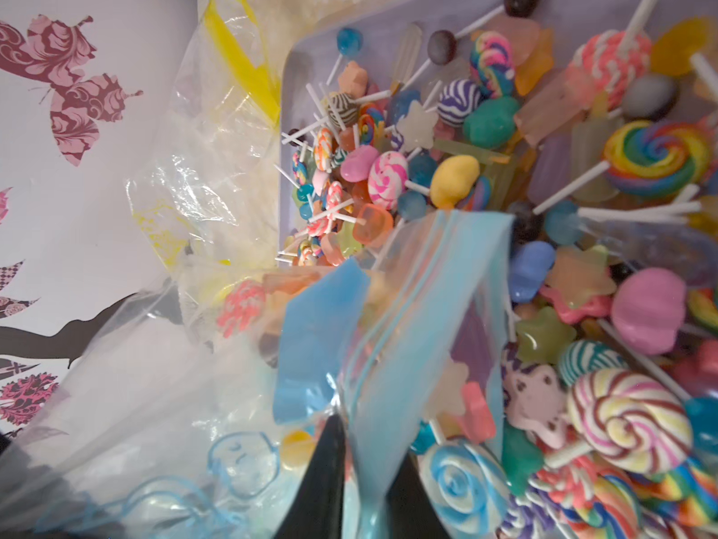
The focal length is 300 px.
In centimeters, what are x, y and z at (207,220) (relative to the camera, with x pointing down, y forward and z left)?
(-5.3, 34.3, 17.3)

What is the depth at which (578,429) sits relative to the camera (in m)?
0.097

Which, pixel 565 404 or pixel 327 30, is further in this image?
pixel 327 30

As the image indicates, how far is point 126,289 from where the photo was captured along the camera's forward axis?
543 mm

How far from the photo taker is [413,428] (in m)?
0.080

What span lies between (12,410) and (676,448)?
0.780 metres

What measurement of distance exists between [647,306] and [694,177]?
0.039 metres

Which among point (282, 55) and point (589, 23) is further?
point (282, 55)

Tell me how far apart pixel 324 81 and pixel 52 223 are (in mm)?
490

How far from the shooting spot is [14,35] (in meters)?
0.380

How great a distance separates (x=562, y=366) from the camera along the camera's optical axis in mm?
102

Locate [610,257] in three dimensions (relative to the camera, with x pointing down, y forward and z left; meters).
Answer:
(-0.004, 0.098, -0.082)

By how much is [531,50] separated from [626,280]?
0.322ft

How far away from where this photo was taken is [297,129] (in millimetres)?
270

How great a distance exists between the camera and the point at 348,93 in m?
0.206

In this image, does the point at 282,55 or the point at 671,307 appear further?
the point at 282,55

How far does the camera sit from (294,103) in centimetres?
27.1
